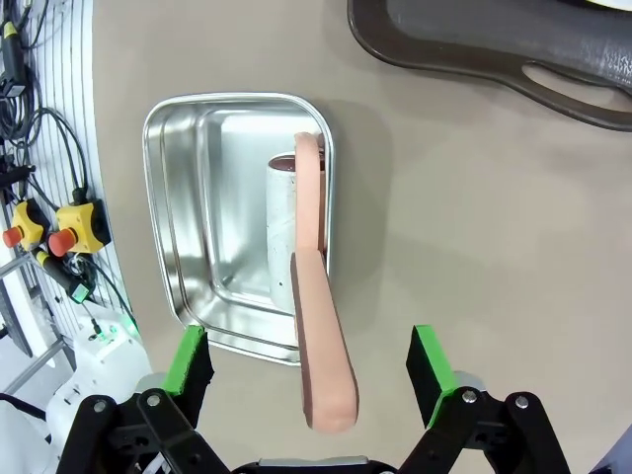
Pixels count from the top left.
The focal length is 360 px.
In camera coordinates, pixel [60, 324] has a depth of seventy-six centimetres.
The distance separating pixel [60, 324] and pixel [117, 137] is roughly seventy-six centimetres.
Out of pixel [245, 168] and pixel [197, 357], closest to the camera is pixel [197, 357].
